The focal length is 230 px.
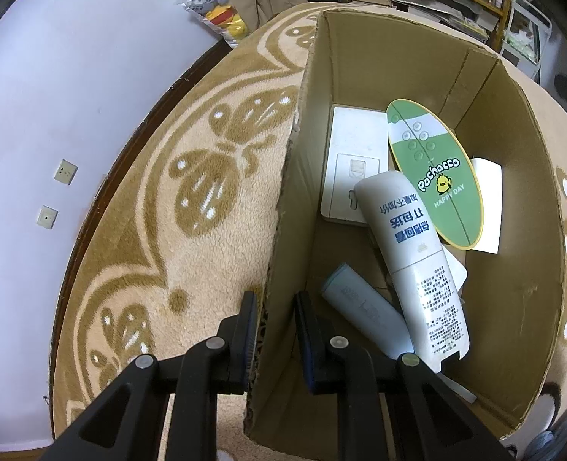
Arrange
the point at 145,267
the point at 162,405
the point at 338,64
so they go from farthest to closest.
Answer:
the point at 145,267 → the point at 338,64 → the point at 162,405

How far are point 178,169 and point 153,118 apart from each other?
87.3 centimetres

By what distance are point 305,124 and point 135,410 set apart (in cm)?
11.6

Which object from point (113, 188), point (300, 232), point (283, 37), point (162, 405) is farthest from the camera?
point (113, 188)

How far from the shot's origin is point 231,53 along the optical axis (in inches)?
11.88

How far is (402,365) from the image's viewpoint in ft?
0.199

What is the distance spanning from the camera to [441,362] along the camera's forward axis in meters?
0.105

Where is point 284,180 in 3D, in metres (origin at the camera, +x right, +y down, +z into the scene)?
(0.000, -0.017, 0.078)

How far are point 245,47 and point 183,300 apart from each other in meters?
0.383

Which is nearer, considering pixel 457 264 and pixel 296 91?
pixel 457 264

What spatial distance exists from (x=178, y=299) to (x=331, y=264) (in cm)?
14.0

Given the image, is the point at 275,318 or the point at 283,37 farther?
the point at 283,37

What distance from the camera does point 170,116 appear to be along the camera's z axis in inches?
11.04

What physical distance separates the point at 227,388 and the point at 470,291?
0.179 metres

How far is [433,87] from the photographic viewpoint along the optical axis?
140 mm

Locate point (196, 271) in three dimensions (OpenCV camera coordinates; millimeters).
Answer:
(-78, 36, 199)

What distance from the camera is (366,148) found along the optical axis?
0.169 m

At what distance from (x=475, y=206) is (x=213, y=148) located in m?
0.244

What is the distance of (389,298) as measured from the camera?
151 millimetres

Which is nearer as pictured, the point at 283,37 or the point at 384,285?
the point at 384,285

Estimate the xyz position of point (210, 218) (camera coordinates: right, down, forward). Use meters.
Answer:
(-0.067, -0.011, 0.211)

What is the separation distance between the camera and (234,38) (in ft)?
2.557

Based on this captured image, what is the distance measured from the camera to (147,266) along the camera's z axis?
0.712 ft
